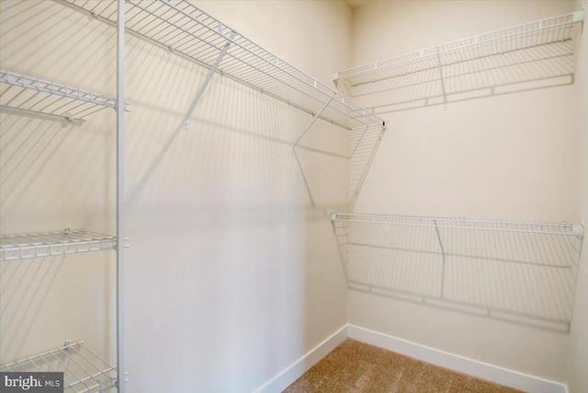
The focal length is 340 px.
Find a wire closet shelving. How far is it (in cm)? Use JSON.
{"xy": [470, 67], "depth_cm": 175.3}
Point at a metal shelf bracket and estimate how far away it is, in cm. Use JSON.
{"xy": [208, 77], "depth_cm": 115.1}
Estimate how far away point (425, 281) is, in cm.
187.9
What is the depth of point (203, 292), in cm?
125.0
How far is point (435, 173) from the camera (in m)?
1.852
